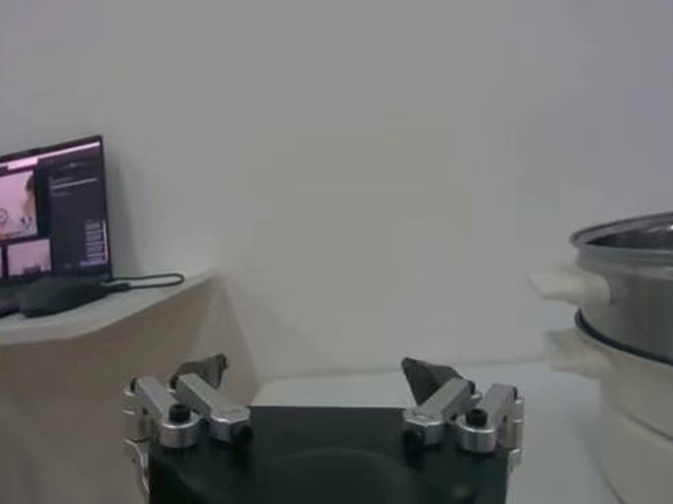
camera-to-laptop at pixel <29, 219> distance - 77.2 cm.
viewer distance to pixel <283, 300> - 75.1 cm.
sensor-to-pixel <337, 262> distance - 73.1 cm.
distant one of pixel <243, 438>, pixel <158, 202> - Pixel <158, 202>.
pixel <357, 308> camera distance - 73.2 cm.
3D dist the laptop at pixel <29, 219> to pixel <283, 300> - 49.0 cm.
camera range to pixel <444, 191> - 69.5 cm.
